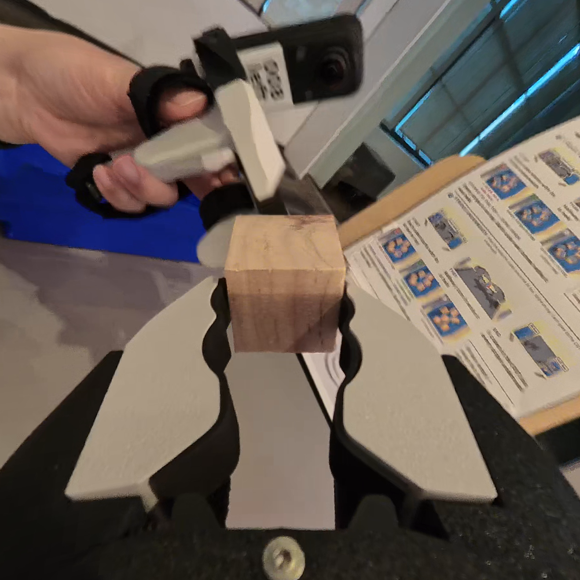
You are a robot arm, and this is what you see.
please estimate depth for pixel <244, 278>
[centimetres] 11.4 cm.
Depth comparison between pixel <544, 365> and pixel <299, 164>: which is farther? The more distant is pixel <299, 164>.
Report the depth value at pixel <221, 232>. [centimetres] Roughly 21.5 cm from the viewpoint.
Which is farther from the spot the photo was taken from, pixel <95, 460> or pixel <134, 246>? It's pixel <134, 246>.
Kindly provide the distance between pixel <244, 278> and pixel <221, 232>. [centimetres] Estimated: 10.9 cm.
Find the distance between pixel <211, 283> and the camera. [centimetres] Looks like 11.9 cm.
